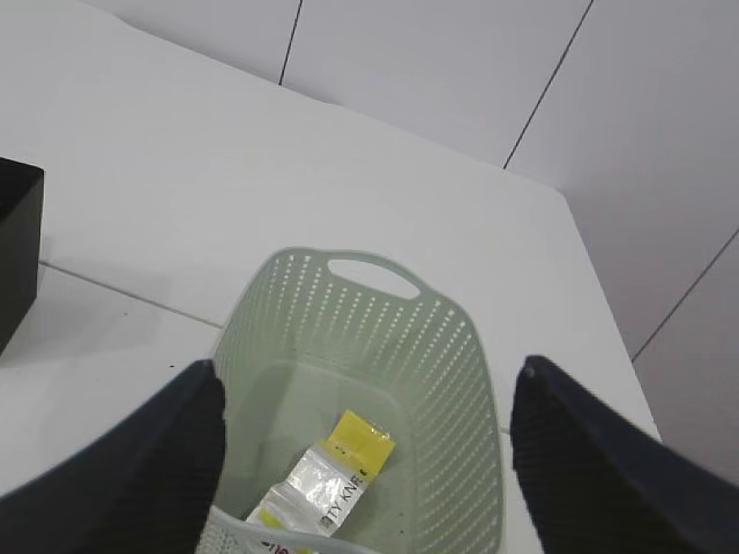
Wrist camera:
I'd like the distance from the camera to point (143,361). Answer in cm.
37.9 centimeters.

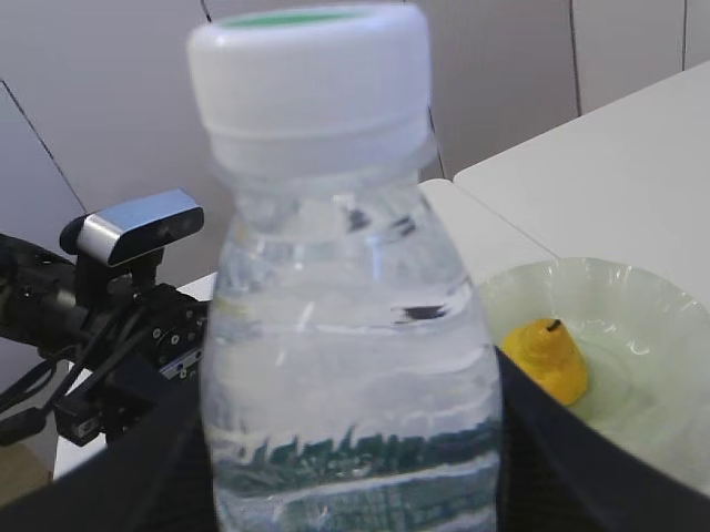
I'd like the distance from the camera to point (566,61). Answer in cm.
152.1 centimeters.

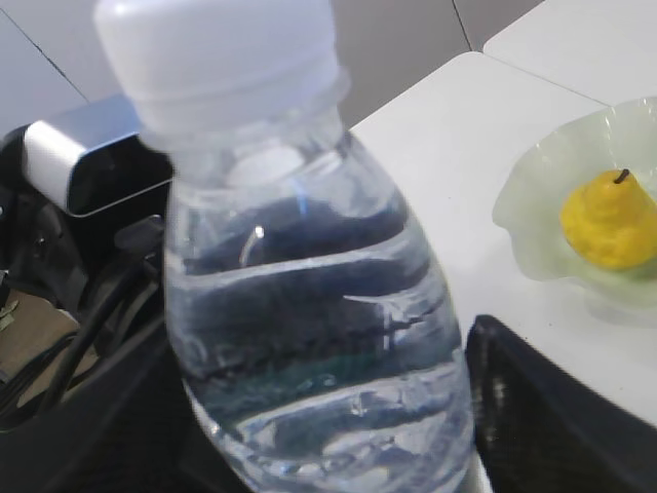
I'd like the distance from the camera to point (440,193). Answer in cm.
58.3 centimeters.

